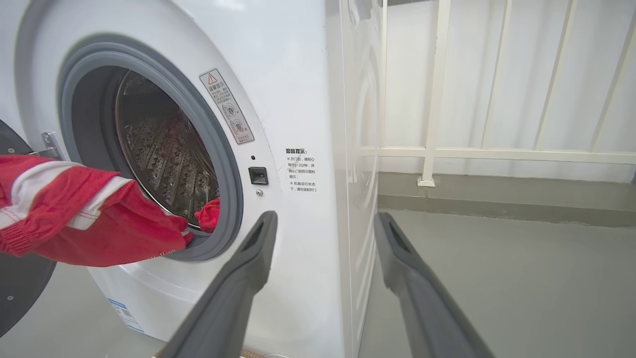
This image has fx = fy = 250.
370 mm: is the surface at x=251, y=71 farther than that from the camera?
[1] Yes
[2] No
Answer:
[2]
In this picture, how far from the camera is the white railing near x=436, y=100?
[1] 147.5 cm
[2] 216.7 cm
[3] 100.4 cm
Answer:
[3]
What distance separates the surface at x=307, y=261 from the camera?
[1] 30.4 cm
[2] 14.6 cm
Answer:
[1]
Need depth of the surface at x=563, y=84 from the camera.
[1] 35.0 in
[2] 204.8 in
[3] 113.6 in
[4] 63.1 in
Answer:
[1]
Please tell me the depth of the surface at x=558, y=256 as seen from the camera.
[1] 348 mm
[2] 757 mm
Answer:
[2]
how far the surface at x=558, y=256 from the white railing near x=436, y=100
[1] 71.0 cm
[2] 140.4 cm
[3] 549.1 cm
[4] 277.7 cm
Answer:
[1]
